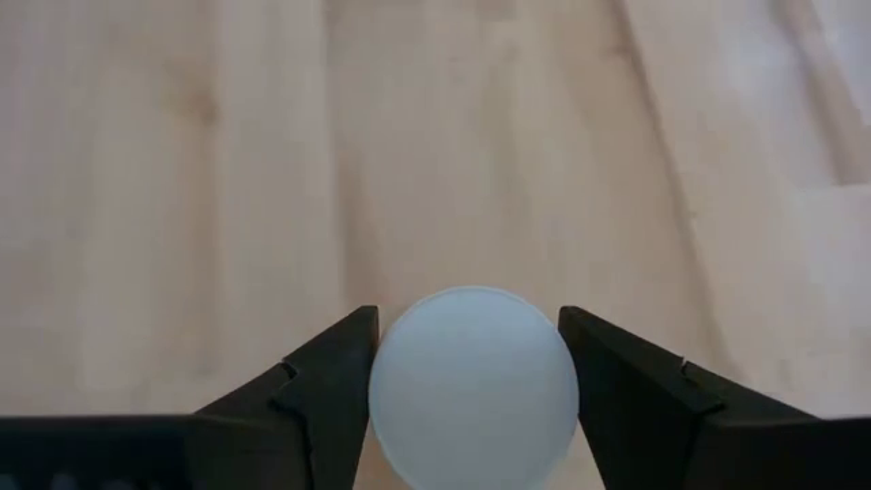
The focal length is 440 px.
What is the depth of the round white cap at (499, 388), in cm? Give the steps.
Actual size ≈ 4.2 cm
Opposite edges: (369, 388), (577, 388)
Size in pixels = 577 − 369 = 208 px
Depth = focal length × actual size ÷ size in pixels = 440 × 4.2 ÷ 208 = 8.9 cm
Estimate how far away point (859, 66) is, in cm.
19.8
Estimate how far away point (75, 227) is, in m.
0.152
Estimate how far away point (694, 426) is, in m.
0.060
